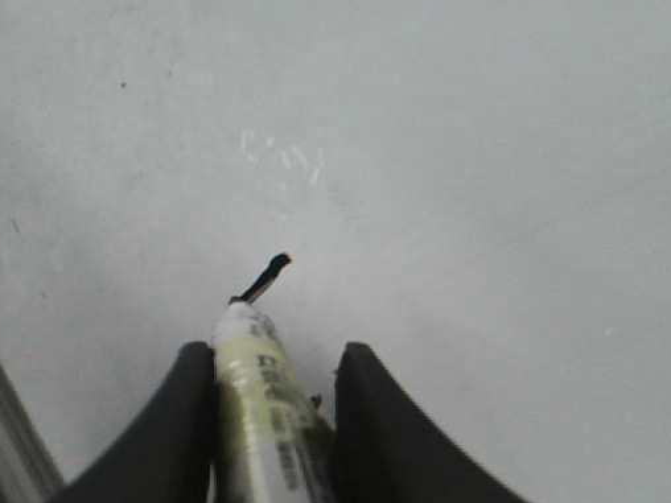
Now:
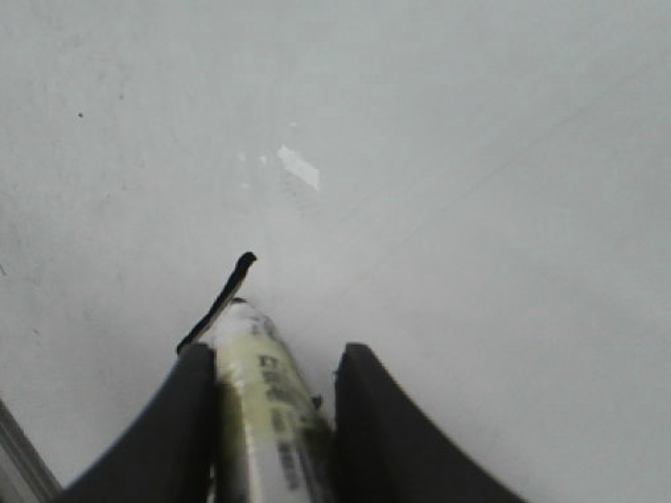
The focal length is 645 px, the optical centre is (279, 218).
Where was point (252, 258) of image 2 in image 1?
[287, 260]
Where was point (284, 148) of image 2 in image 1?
[336, 156]
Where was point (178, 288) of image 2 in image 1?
[203, 276]
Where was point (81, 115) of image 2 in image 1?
[123, 85]
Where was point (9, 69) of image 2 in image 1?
[53, 24]
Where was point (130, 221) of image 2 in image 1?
[160, 200]
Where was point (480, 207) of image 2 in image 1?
[532, 250]
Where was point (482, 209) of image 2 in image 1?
[534, 252]
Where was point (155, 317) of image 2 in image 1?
[173, 301]
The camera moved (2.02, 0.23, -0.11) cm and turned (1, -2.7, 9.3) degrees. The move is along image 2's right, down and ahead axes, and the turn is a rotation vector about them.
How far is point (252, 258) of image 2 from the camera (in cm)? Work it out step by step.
In image 1: (287, 260)
Lens distortion: small
With the camera's turn undone = (287, 260) rotated by (-1, 2.7, -9.3) degrees = (325, 267)
Disparity in x = 325 - 252 = 73 px
Pixels from centre = 325 - 279 = 46 px
Depth = (focal length × move right - pixels from centre × move ahead) / disparity = (645 × 2.02 - 46 × (-0.11)) / 73 = (1302.9 - (-5.06)) / 73 = 1307.96 / 73 = 17.9 cm
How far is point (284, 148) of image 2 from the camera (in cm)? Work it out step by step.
In image 1: (336, 156)
Lens distortion: small
With the camera's turn undone = (336, 156) rotated by (-1, 2.7, -9.3) degrees = (357, 156)
Disparity in x = 357 - 284 = 73 px
Pixels from centre = 357 - 279 = 78 px
Depth = (focal length × move right - pixels from centre × move ahead) / disparity = (645 × 2.02 - 78 × (-0.11)) / 73 = (1302.9 - (-8.58)) / 73 = 1311.48 / 73 = 18.0 cm
